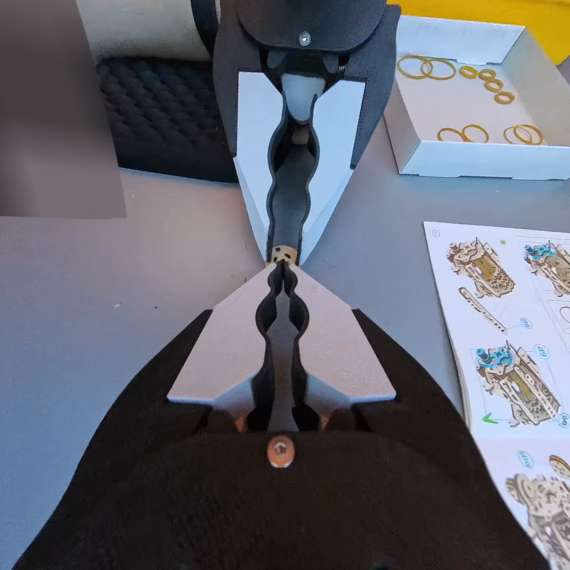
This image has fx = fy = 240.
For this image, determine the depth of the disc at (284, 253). about 6.6 in
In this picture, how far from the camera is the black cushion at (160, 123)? about 7.5 in
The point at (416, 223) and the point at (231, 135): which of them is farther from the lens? the point at (416, 223)
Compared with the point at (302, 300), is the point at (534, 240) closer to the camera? no
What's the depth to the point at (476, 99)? about 10.4 in
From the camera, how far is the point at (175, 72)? about 8.4 in
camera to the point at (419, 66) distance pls about 10.9 in
